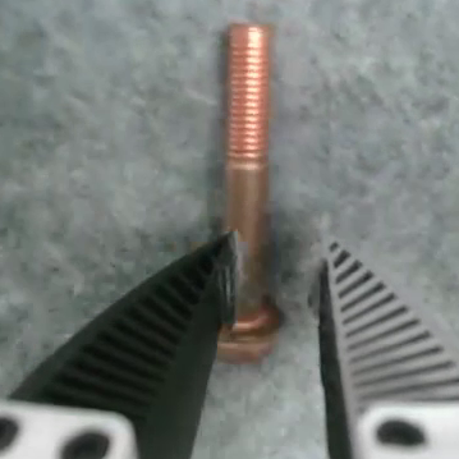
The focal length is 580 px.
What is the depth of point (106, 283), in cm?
14.6
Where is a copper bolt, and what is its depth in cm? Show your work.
Location: (248, 342)
Edges: (248, 361), (258, 26)
Apparent size = √((258 − 248)² + (361 − 26)²) = 335 px
Physical size ≈ 7.4 cm
Depth = focal length × physical size / apparent size = 580 × 7.4 / 335 = 12.8 cm
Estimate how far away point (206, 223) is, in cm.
13.6
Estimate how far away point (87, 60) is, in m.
0.129
